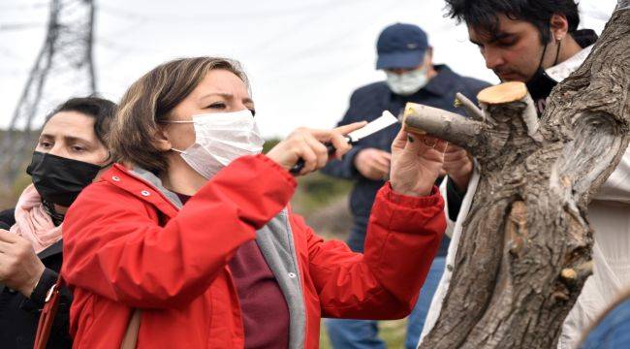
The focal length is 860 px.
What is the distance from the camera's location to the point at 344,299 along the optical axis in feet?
9.14

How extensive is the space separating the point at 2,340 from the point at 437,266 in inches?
103

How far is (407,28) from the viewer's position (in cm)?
577

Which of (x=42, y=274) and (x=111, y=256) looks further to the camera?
(x=42, y=274)

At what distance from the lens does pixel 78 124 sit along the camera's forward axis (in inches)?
139

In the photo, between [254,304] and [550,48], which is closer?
[254,304]

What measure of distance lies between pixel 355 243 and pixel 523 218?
128 inches

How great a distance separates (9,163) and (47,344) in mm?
20117

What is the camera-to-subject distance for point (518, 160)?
2.32 metres

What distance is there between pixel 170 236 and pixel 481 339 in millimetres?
855

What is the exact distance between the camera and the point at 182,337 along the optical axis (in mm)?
2361

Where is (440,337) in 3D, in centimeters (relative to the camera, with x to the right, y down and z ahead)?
(34, 44, 233)

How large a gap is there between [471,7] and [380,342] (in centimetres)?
280

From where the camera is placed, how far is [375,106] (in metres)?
5.55

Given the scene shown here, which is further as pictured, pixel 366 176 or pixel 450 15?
pixel 366 176

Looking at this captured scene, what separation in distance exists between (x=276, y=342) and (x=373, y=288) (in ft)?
1.21

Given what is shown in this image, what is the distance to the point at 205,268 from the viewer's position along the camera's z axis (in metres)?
2.20

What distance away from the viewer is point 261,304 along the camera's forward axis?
8.46 feet

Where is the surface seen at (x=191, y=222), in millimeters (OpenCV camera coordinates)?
(-321, 125, 2227)

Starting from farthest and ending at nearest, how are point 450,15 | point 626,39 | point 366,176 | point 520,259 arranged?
point 366,176 > point 450,15 > point 626,39 > point 520,259

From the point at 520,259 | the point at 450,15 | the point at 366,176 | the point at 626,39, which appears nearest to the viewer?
the point at 520,259

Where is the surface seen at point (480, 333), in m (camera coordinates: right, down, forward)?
(0.43, 0.42, 2.24)

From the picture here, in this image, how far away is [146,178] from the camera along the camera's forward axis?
2627 mm
